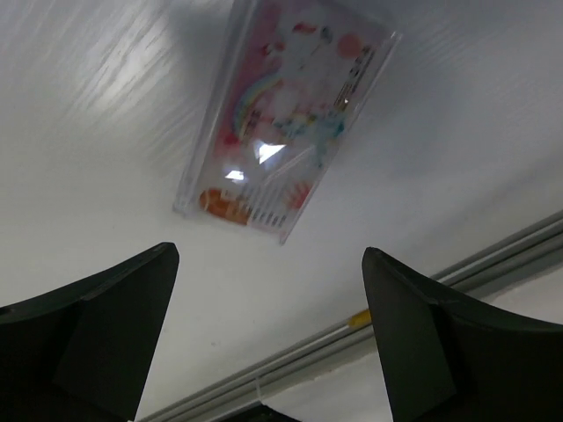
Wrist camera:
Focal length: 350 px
What forward advance puts the fingertips level with the metal rail near x=537, y=245? Answer in centimetres. Digits only.
4.4
how much to nudge the hand left or right for the metal rail near x=537, y=245
Answer in centimetres.
right: 17.1
